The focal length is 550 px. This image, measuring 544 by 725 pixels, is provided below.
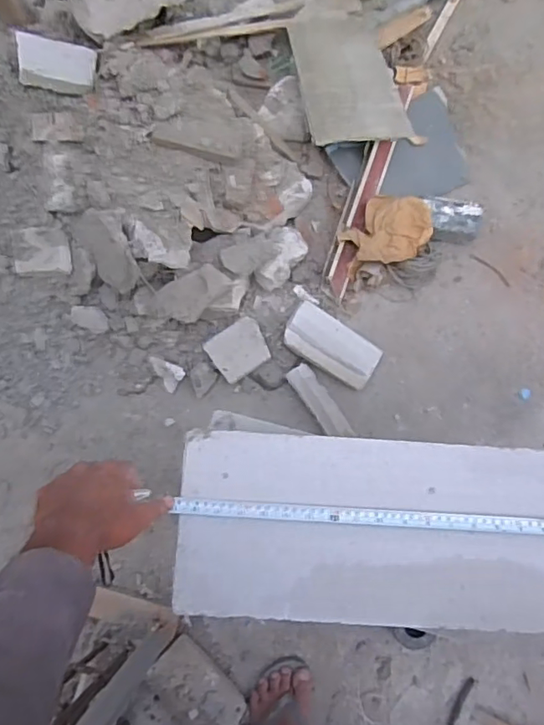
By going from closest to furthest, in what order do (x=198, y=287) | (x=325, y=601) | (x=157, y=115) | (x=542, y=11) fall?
(x=325, y=601), (x=157, y=115), (x=198, y=287), (x=542, y=11)

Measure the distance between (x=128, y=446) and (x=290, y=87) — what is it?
32.09 inches

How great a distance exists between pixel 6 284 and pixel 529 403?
41.95 inches

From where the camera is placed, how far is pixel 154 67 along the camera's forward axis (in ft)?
3.244

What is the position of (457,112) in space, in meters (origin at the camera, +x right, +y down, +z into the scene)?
(0.423, -0.567, 1.264)

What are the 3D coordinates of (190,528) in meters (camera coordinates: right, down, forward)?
(-0.090, 0.184, 0.599)

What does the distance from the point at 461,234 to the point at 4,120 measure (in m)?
0.899

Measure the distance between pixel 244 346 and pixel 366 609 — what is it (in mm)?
600

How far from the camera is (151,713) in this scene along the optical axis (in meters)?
1.015

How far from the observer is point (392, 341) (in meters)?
1.130

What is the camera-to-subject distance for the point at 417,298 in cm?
115.0

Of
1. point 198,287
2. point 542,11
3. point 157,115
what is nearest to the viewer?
point 157,115

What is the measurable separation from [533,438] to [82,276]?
0.967 m

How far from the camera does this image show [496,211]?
1171 mm

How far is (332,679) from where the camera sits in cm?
101.6

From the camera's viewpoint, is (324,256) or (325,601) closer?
(325,601)

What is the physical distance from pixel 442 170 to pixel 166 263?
2.211ft

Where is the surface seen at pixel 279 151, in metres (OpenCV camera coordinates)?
(0.018, -0.442, 1.179)

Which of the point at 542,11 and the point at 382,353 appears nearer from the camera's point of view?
the point at 382,353

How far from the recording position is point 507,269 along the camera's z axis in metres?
1.202

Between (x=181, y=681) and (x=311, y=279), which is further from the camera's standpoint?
(x=311, y=279)

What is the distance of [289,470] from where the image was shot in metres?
0.607

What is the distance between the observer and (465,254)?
1.222 meters
